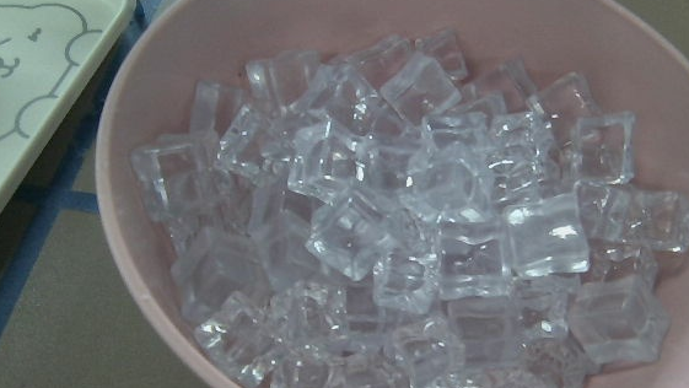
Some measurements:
the ice at (620, 323)_width: 3.2 cm.
the ice at (620, 323) distance from viewpoint: 18.7 cm.
